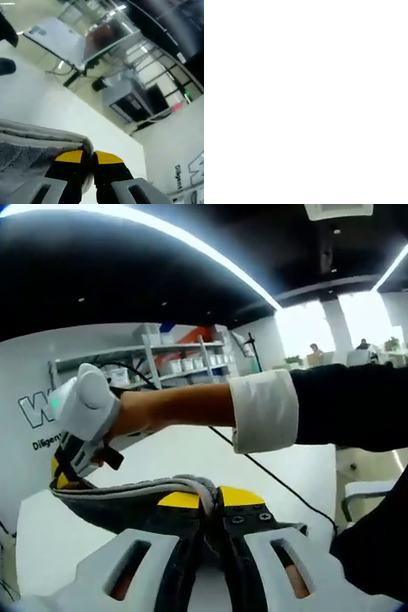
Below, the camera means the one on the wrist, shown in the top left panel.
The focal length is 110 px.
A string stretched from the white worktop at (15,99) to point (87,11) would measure 4059 mm.
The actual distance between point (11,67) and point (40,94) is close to 141 mm.
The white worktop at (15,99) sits 257 mm from the camera.
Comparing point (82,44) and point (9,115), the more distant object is point (82,44).
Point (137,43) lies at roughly 4699 mm from the camera.
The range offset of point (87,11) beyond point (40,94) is 2581 mm.
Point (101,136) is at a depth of 508 mm.
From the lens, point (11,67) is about 263 mm away.
